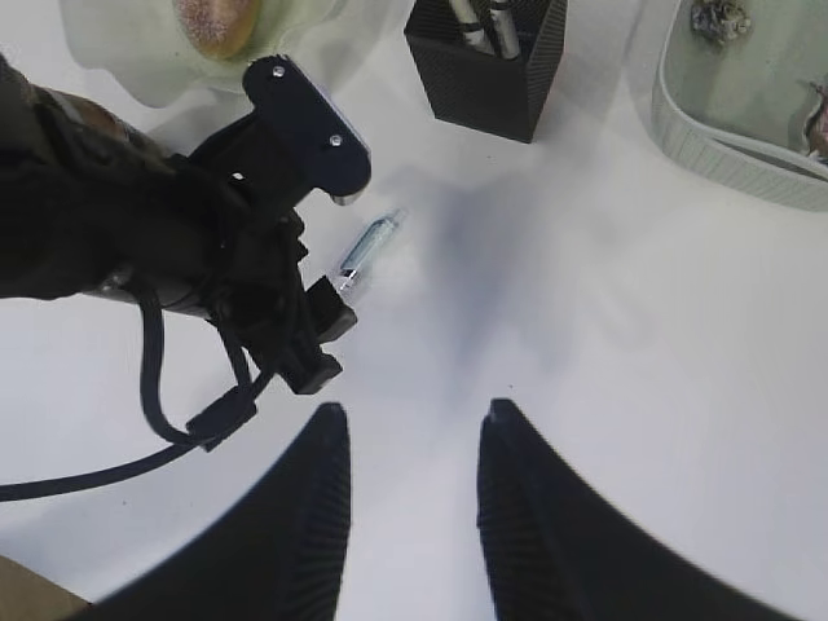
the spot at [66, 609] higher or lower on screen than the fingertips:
Lower.
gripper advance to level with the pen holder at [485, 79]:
28.0 cm.
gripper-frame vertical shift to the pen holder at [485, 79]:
3.0 cm up.
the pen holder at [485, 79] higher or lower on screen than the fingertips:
Higher.
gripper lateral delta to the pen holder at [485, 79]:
4.9 cm right.
